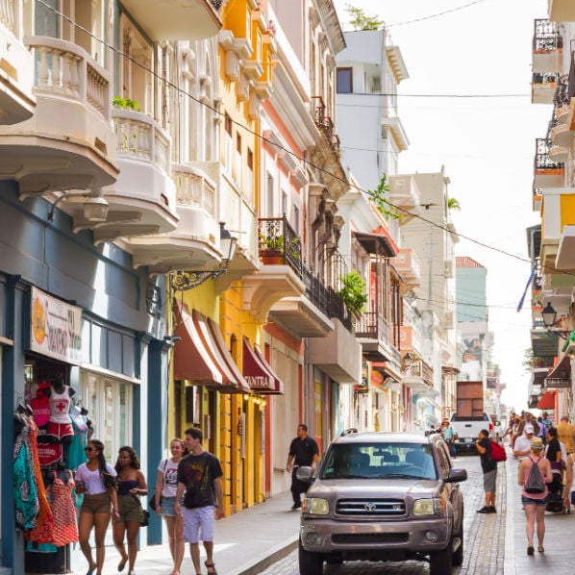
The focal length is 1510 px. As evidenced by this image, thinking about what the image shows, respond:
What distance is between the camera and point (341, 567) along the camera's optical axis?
67.4ft

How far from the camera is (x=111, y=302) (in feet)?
68.6

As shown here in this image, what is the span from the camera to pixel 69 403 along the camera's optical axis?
722 inches

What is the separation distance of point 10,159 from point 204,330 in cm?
1168

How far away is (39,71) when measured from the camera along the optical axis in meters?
15.7

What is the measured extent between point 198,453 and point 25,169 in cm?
390

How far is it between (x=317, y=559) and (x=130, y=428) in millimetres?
5154

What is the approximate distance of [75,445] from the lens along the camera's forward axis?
1895 cm

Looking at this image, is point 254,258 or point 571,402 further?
point 571,402

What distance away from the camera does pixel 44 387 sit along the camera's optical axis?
59.9 ft

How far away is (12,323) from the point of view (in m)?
16.5

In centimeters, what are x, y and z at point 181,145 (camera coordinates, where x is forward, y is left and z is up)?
(2506, 175, 234)

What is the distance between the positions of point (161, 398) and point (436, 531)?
6839 mm

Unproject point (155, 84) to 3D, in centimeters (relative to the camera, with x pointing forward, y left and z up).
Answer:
(2318, 201, 309)

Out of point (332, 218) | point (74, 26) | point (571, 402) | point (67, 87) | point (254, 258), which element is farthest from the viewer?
point (571, 402)

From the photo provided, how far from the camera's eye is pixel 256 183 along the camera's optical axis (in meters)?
32.5

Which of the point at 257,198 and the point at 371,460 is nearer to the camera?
the point at 371,460

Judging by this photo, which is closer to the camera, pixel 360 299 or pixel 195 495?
pixel 195 495

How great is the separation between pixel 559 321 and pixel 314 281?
66.8ft

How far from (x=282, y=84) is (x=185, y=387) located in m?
10.3

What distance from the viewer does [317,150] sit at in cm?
4108

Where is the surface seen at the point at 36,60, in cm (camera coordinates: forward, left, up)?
(1575, 259, 235)

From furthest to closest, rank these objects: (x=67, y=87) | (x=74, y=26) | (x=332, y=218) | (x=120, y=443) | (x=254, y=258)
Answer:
(x=332, y=218) → (x=254, y=258) → (x=120, y=443) → (x=74, y=26) → (x=67, y=87)
